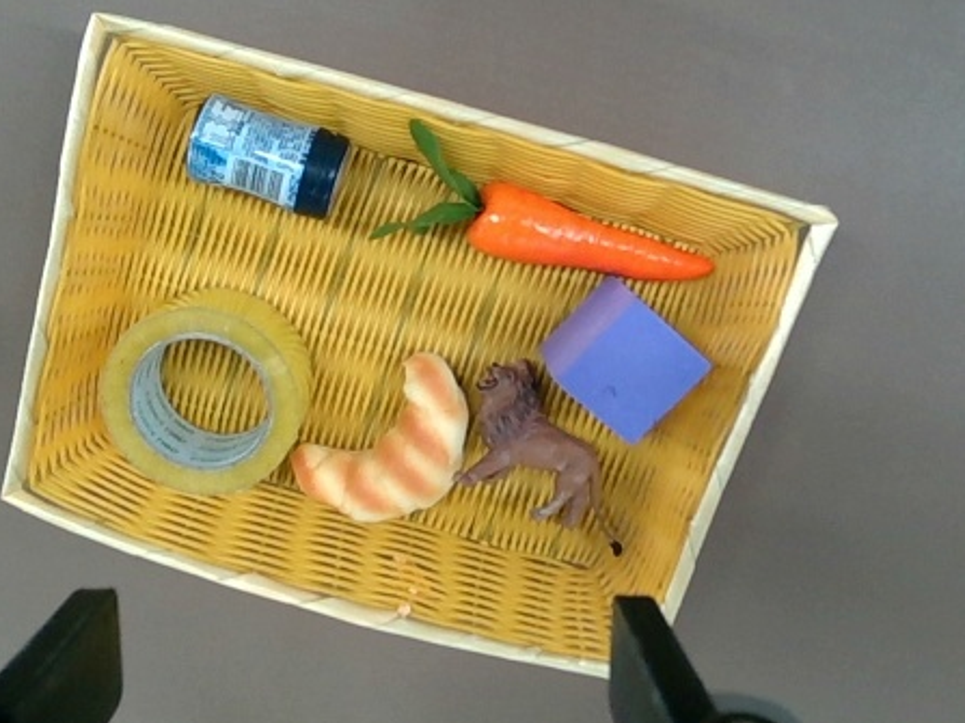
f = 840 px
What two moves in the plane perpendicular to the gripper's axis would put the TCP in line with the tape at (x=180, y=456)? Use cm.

12.9 centimeters left / 6.1 centimeters down.

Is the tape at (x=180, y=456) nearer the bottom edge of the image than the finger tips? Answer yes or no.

No.

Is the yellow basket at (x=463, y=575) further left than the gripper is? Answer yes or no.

No.

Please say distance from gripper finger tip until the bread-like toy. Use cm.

Roughly 32.4 centimeters.

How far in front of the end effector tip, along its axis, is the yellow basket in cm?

Roughly 33.1 centimeters.

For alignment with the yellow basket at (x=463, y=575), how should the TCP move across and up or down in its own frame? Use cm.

3.5 centimeters right / 14.1 centimeters down.

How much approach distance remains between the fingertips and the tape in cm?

Roughly 31.2 centimeters.

